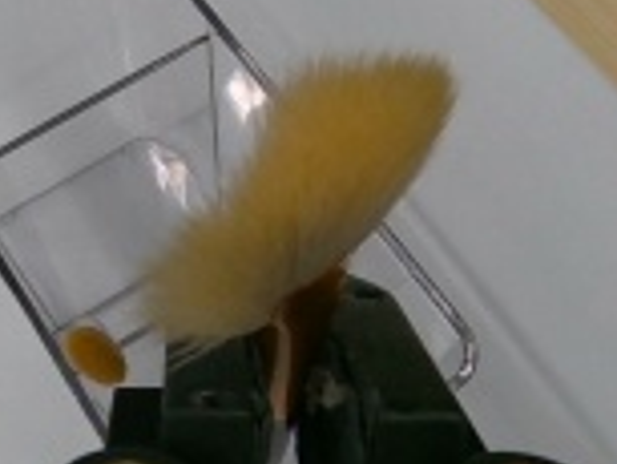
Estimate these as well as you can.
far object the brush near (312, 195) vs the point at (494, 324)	the point at (494, 324)
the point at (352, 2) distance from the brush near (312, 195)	232 mm
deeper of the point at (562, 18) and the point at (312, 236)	the point at (562, 18)
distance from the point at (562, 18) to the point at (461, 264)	122 mm
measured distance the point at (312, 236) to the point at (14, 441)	179 mm
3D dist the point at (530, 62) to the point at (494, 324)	93 mm
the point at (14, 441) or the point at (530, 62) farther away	the point at (530, 62)
